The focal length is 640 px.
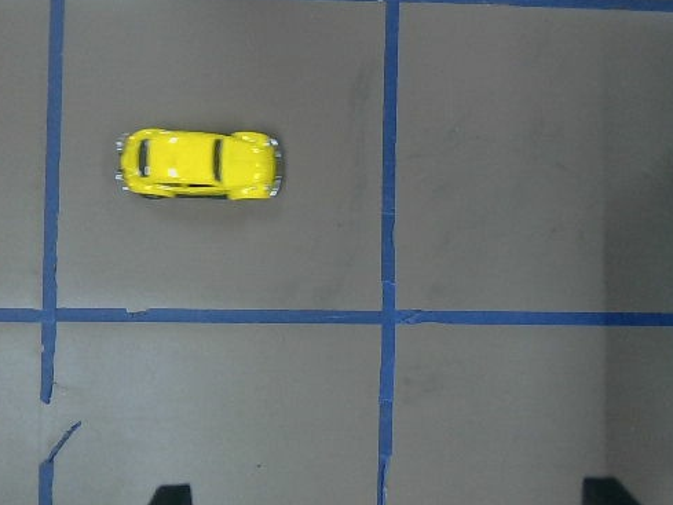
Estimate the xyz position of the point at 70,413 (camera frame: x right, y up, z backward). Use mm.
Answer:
(-192, -116, -460)

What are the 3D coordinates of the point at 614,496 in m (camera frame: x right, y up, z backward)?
(0.058, -0.051, -0.132)

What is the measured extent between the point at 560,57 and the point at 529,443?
291 mm

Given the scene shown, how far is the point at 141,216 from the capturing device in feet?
1.53

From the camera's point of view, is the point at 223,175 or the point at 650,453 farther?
the point at 650,453

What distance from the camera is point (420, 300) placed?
474mm

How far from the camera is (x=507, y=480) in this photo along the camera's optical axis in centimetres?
47.5

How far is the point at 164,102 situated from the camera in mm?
469

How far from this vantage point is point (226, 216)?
469mm

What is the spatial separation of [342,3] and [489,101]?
0.13m

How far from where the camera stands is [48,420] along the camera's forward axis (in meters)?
0.46

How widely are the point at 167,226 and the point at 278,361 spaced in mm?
128

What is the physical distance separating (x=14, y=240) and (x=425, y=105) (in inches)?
12.40

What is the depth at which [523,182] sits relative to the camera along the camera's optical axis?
0.48 meters

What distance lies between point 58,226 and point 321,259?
191 millimetres

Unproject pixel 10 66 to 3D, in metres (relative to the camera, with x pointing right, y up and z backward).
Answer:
(-0.235, 0.134, -0.462)

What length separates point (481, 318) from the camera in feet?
1.56

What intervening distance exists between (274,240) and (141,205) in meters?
0.10

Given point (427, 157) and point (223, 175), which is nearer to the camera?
point (223, 175)

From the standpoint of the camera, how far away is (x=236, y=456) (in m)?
0.47
